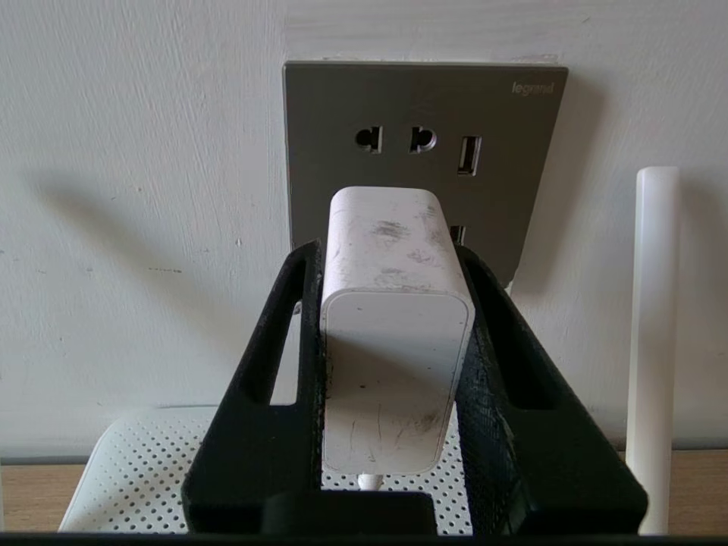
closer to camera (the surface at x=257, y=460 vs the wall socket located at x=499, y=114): surface at x=257, y=460
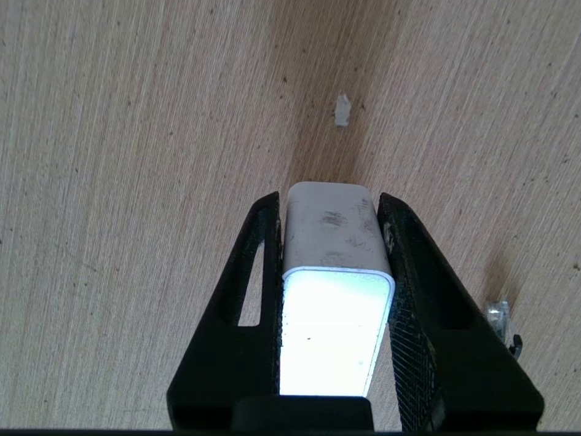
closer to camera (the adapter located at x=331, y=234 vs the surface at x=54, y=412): adapter located at x=331, y=234
